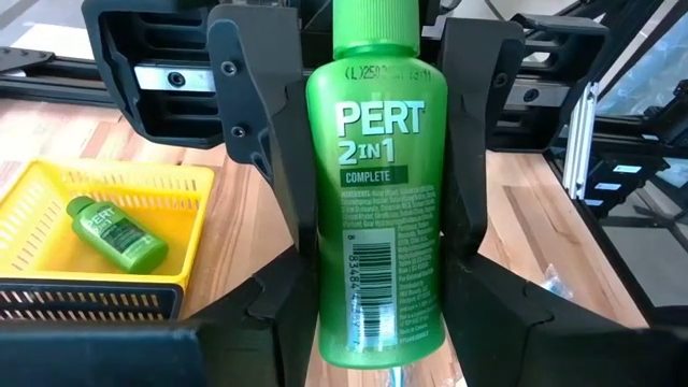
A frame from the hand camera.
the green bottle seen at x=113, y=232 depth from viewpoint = 0.294 meters.
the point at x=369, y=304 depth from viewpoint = 0.082 meters.
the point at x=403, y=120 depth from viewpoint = 0.082 meters.
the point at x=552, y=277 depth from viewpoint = 0.366 meters.
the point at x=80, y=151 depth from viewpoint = 0.380 meters.
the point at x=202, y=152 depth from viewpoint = 0.409 meters.
